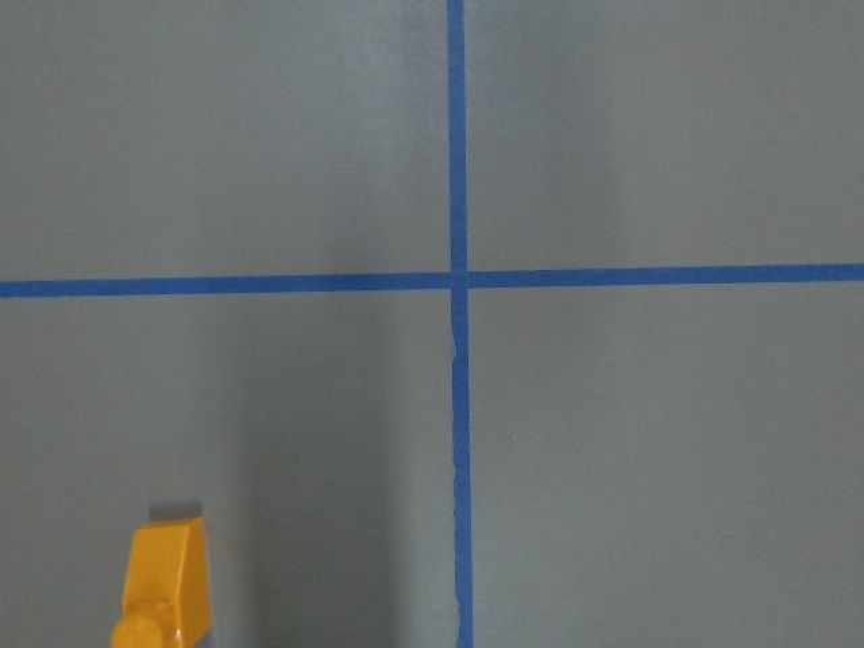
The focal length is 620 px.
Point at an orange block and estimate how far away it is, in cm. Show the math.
Position in the image: (165, 583)
Edge pixels: (126, 575), (208, 575)
Apparent span = 208 - 126 = 82 px
Actual span ~ 4.5 cm
Distance = focal length * actual span / apparent span = 620 * 4.5 / 82 = 34.0 cm
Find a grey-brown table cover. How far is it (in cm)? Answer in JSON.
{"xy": [675, 474], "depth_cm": 35.6}
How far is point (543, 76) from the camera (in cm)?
37.1
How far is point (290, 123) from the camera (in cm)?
37.5
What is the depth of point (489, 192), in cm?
36.8
